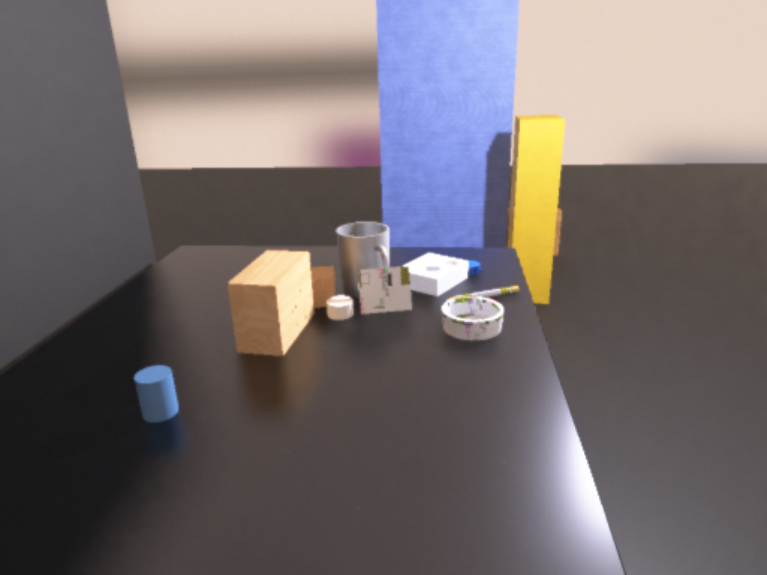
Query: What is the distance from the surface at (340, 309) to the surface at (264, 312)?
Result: Roughly 0.144 m
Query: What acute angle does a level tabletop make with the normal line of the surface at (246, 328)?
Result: Roughly 0 degrees
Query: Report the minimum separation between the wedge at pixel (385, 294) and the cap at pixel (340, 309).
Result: Roughly 0.012 m
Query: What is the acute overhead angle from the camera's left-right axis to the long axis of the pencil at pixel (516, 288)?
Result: Roughly 19 degrees
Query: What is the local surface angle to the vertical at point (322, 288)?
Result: Roughly 1 degree
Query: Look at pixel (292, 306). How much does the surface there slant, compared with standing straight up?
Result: Roughly 0 degrees
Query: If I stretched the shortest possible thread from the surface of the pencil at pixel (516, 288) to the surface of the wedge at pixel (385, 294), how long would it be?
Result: Roughly 0.052 m
